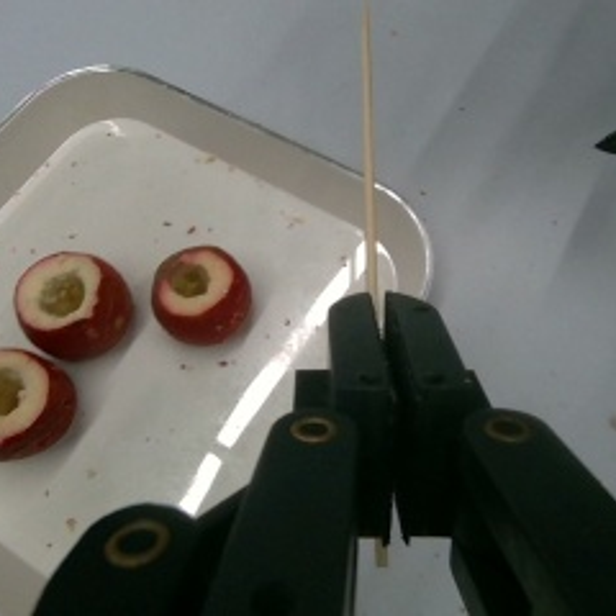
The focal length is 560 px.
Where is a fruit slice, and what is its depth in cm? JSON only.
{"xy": [14, 401], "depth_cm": 14.9}
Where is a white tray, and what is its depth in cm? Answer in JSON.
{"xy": [119, 173], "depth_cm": 19.5}
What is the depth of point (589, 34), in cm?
22.0
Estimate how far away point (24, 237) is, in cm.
18.5
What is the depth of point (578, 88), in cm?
20.9
